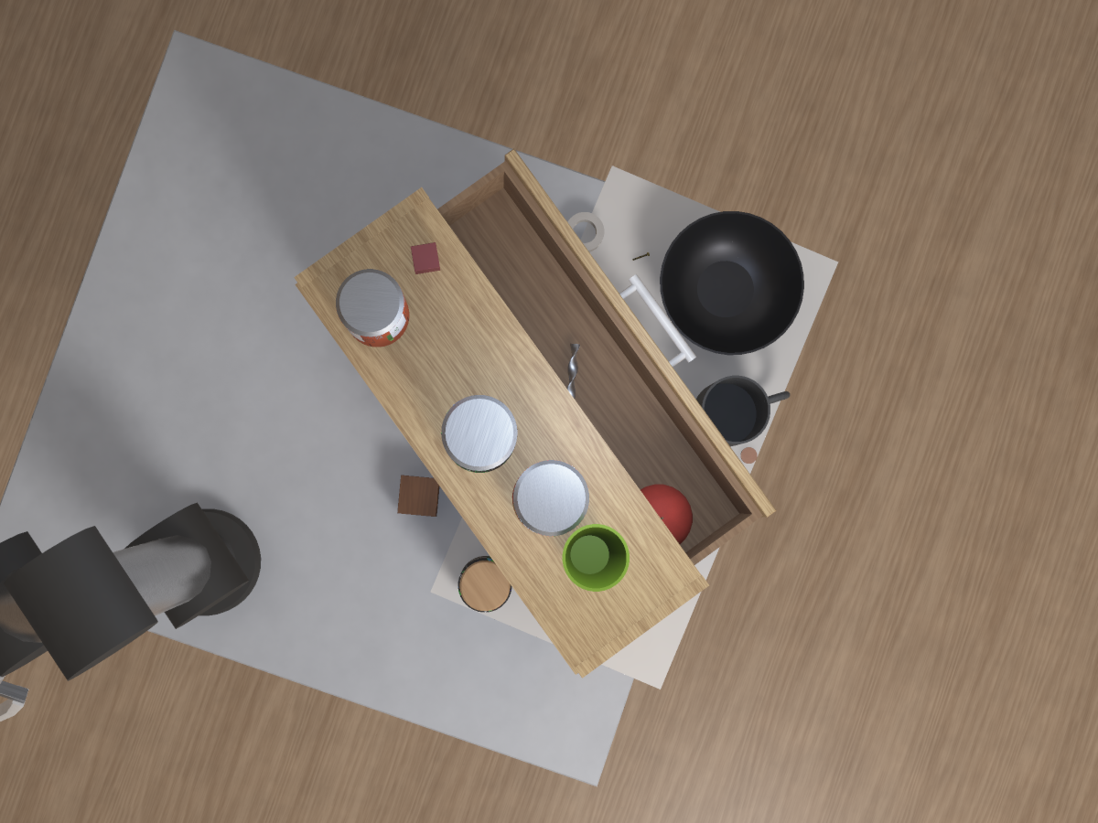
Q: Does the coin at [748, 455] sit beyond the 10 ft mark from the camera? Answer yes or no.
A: No.
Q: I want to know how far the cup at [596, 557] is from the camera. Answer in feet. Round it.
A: In this image, the depth of the cup at [596, 557] is roughly 6 ft.
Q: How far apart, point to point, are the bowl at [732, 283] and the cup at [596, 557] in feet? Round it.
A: From the bowl at [732, 283] to the cup at [596, 557] it is 2 ft.
